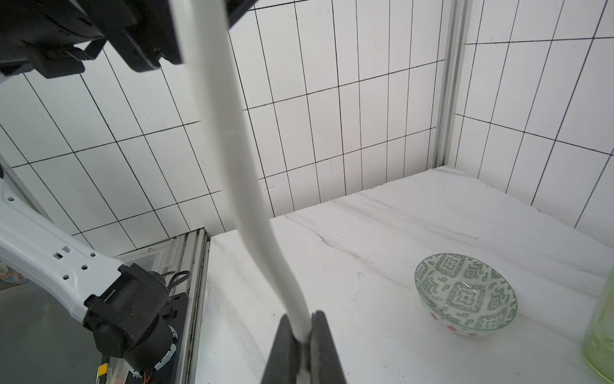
Q: Judging from the image, how far is the surface at (93,268) from the surface at (435,30)?
A: 0.789 metres
B: 0.491 metres
A: A
Q: Report the depth value at the surface at (435,30).
A: 0.585 metres
B: 0.923 metres
A: A
Q: Depth estimate for the surface at (88,382), please.
A: 0.353 metres
B: 0.559 metres
A: A
Q: Checking: how far is the surface at (17,357) from my camera right now?
A: 1.460 metres
B: 0.619 metres
C: 0.403 metres
D: 0.951 metres
A: C
Q: I need to know which is nearer the camera, the surface at (93,268) or the surface at (62,27).
A: the surface at (93,268)
B: the surface at (62,27)
A: B
Q: For the surface at (362,241) and the surface at (470,284), which is farther from the camera?
A: the surface at (470,284)
B: the surface at (362,241)
A: B
